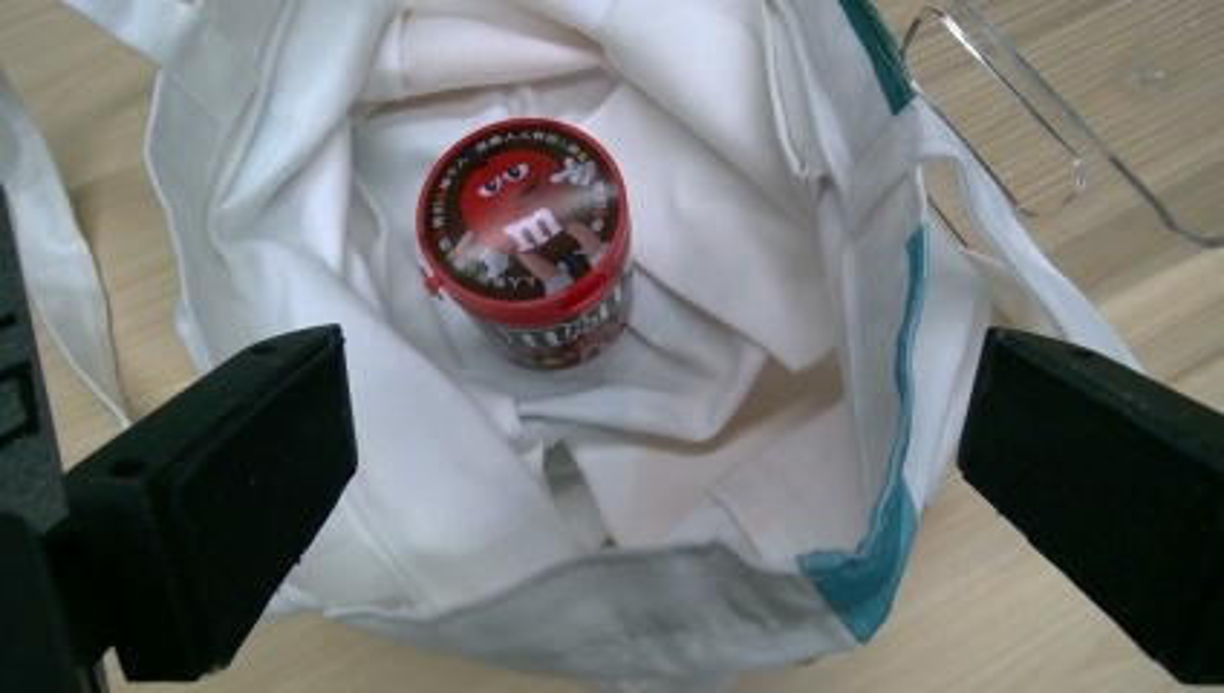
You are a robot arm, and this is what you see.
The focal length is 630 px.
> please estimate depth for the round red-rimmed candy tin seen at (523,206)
7.3 inches
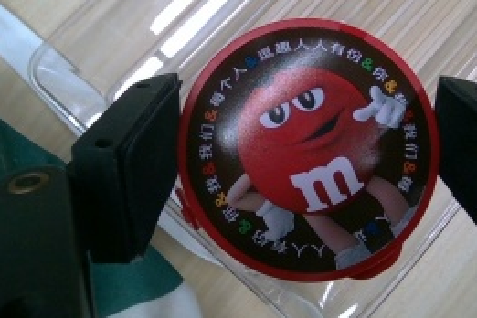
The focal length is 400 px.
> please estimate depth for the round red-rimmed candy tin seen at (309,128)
3.8 inches
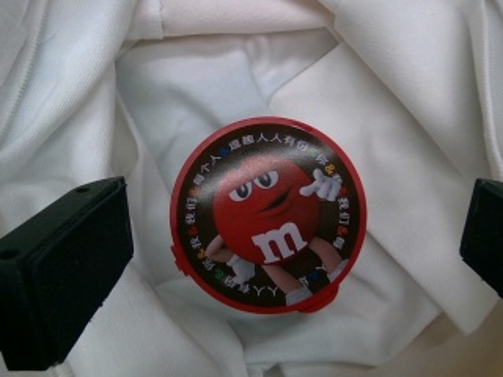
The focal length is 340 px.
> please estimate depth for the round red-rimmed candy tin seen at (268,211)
4.3 inches
